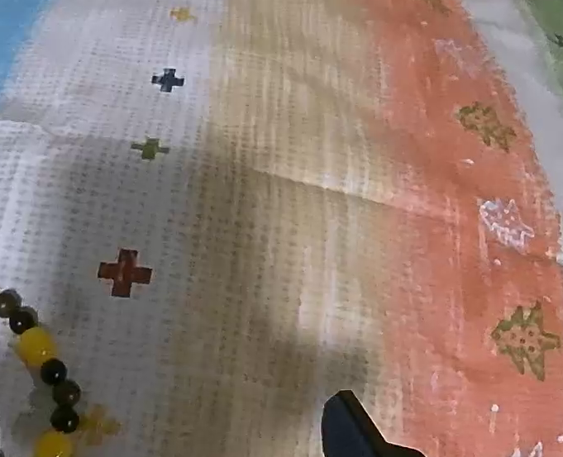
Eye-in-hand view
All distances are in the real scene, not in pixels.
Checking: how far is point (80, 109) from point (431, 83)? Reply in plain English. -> About 0.21 m.
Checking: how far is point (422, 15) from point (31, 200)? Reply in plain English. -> About 0.30 m.
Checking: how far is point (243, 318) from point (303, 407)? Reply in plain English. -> About 0.04 m.
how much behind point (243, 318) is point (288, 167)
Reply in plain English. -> Something like 0.04 m.
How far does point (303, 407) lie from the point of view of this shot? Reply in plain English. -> 0.18 m from the camera.
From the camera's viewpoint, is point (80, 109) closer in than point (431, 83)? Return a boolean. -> True
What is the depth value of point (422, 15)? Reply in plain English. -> It's about 0.35 m away.
